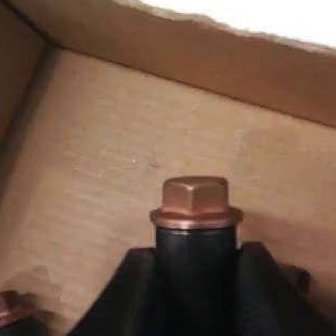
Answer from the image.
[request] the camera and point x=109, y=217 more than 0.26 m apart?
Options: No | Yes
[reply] No
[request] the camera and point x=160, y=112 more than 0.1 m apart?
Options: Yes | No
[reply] Yes
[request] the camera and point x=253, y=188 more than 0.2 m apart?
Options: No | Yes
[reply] No
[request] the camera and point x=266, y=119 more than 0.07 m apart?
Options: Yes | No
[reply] Yes
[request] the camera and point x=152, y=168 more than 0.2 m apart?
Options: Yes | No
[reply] No
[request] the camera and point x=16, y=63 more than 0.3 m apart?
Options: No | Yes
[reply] No
